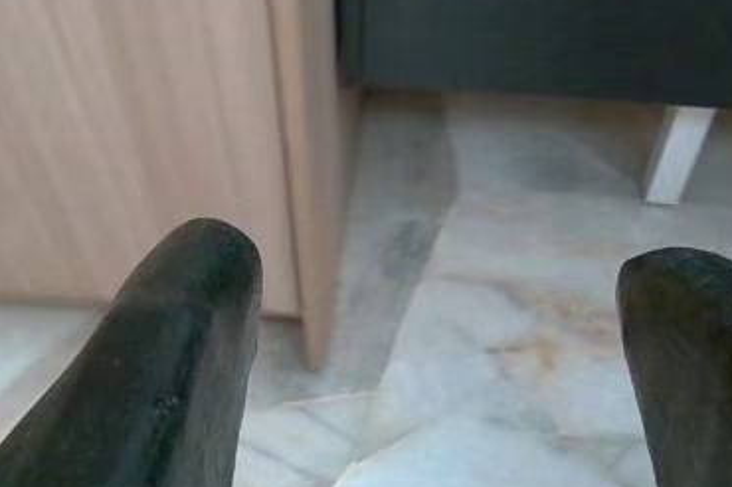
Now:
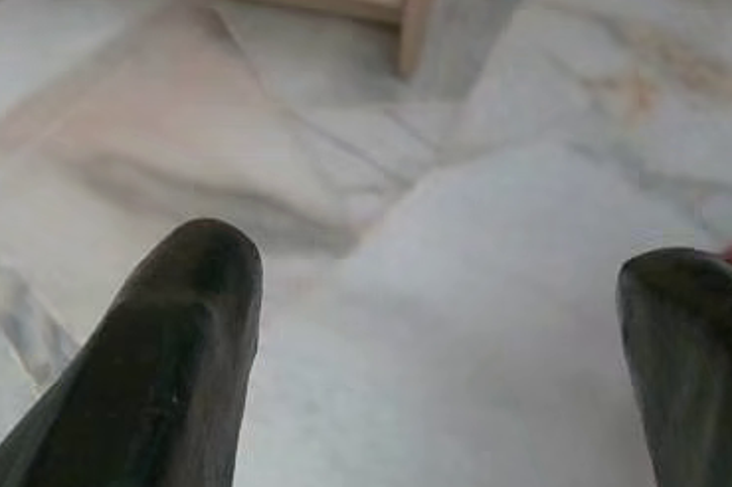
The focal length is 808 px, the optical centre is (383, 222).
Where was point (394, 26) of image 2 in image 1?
[297, 321]
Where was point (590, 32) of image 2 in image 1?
[489, 299]
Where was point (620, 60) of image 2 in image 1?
[521, 322]
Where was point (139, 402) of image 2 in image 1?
on the gripper
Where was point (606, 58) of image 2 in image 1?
[508, 322]
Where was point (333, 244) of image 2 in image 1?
out of view
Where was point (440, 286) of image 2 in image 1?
out of view
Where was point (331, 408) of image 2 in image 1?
out of view
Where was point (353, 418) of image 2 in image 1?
out of view
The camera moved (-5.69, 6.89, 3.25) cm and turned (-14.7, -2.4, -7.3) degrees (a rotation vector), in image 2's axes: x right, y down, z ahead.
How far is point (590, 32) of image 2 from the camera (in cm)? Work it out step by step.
Match in image 1: (489, 299)
Lens distortion: small
Corrected for the turn = (489, 299) rotated by (14.7, 2.4, 7.3) degrees = (527, 106)
Disparity in y = 106 - 32 = 74 px
Pixels from centre = 106 - 222 = -116 px
Depth = (focal length * move down - pixels from centre * move ahead) / disparity = (808 * 6.89 - (-116) * 3.25) / 74 = (5567.12 - (-377)) / 74 = 5944.12 / 74 = 80.3 cm
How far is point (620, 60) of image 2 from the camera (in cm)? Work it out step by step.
Match in image 1: (521, 322)
Lens distortion: small
Corrected for the turn = (521, 322) rotated by (14.7, 2.4, 7.3) degrees = (555, 133)
Disparity in y = 133 - 60 = 73 px
Pixels from centre = 133 - 222 = -89 px
Depth = (focal length * move down - pixels from centre * move ahead) / disparity = (808 * 6.89 - (-89) * 3.25) / 73 = (5567.12 - (-289.25)) / 73 = 5856.37 / 73 = 80.2 cm
